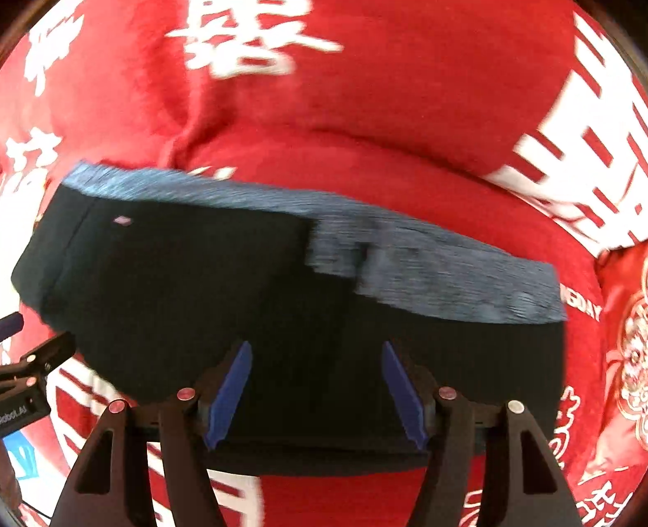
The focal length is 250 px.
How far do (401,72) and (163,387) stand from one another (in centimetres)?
29.0

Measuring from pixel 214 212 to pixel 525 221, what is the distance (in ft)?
1.15

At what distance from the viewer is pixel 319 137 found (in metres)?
0.24

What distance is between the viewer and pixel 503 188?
252 mm

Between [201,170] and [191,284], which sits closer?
[191,284]

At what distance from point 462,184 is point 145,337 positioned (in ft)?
1.10

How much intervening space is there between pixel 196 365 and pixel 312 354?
0.08 meters

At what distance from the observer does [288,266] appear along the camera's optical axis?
0.592ft

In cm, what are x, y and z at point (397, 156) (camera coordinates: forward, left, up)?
(24.1, -7.7, 11.2)

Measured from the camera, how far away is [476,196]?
241 mm

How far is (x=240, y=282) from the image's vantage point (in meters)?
0.18

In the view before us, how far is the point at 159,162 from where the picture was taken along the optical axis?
0.23m

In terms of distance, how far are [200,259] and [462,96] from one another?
24.6cm

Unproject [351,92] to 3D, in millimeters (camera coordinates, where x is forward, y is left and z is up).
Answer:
(173, -23, 140)

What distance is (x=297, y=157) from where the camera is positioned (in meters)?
0.24

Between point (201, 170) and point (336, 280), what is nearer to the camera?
point (336, 280)

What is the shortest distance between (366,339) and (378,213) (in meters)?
0.10

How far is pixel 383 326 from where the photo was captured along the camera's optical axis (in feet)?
0.54

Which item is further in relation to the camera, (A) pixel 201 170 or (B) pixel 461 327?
(A) pixel 201 170

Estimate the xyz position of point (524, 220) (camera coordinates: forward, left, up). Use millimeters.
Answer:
(243, -253, 58)

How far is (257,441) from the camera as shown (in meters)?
0.13
